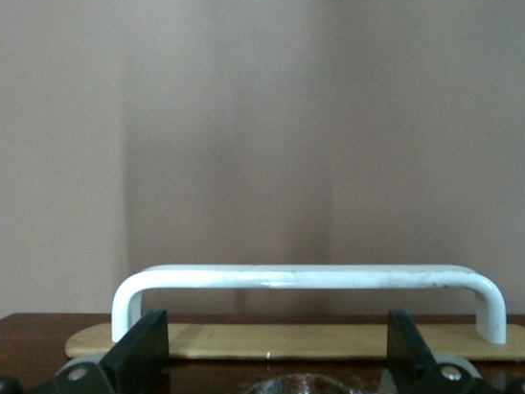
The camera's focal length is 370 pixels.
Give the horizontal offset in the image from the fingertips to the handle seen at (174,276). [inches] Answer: left: 2.0
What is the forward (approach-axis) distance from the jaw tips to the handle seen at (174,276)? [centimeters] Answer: 1.8
